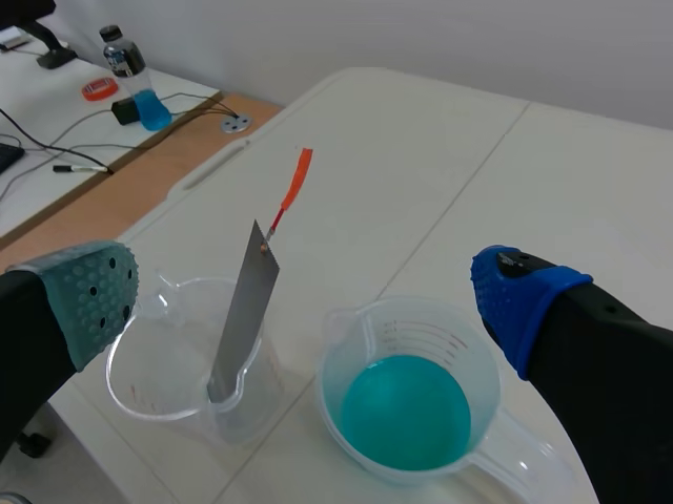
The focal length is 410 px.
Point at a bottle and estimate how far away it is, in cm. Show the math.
Position in the image: (122, 55)
Edges: (123, 83), (147, 71)
Apparent span = sqrt((147 - 123)^2 + (83 - 71)^2) = 27 px
Real span ≈ 5.6 cm
Distance = focal length * real span / apparent span = 410 * 5.6 / 27 = 85.0 cm
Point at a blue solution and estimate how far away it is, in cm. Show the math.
Position in the image: (155, 116)
Edges: (139, 116), (162, 103)
Apparent span = sqrt((162 - 139)^2 + (116 - 103)^2) = 26 px
Real span ≈ 6.0 cm
Distance = focal length * real span / apparent span = 410 * 6.0 / 26 = 94.6 cm
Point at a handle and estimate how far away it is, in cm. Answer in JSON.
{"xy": [522, 461], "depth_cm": 20.1}
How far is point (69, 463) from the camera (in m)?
1.169
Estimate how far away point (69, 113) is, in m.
1.062
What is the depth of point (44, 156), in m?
0.942
